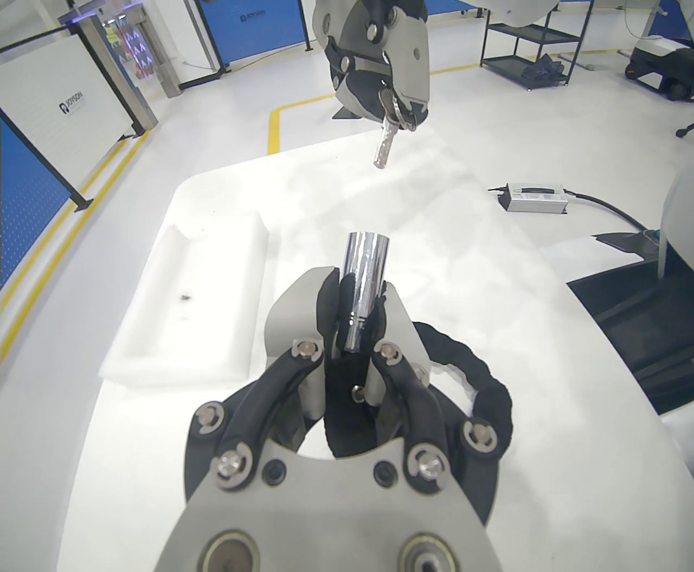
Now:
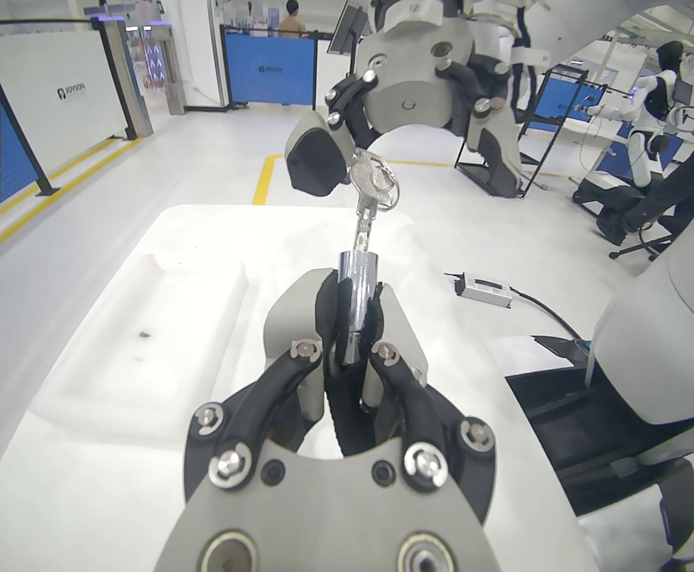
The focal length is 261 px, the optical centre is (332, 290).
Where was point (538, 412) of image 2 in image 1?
[607, 315]
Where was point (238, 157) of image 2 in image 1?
[242, 121]
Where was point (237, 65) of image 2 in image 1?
[218, 22]
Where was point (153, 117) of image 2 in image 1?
[153, 105]
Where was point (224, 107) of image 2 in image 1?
[217, 72]
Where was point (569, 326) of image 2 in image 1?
[634, 220]
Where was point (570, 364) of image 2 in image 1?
[639, 258]
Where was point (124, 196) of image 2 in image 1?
[150, 191]
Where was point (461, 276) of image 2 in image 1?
[504, 189]
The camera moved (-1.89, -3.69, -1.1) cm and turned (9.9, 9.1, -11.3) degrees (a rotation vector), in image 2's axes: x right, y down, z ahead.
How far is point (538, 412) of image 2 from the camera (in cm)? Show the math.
Same point in image 1: (607, 315)
Lens distortion: too large to triangulate
Depth: about 63.8 cm
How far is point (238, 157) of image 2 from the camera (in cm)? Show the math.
Same point in image 1: (242, 121)
Lens distortion: small
Without the rotation = (242, 121) rotated by (-9.9, -9.1, 11.3) degrees = (235, 154)
Disparity in x = 235 - 238 = -3 px, too small to triangulate
Depth: about 266.2 cm
